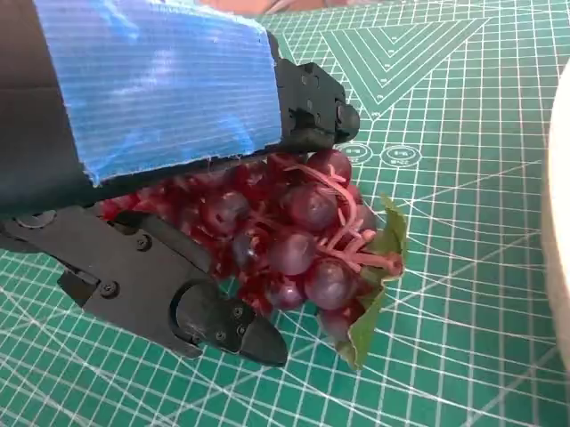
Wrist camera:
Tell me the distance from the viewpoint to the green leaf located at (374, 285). roughly 4.7 in
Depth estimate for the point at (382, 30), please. roughly 10.4 in
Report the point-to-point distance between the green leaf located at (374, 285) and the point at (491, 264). roughly 2.2 in
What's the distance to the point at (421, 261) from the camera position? roughly 5.8 in
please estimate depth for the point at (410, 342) roughly 5.1 in
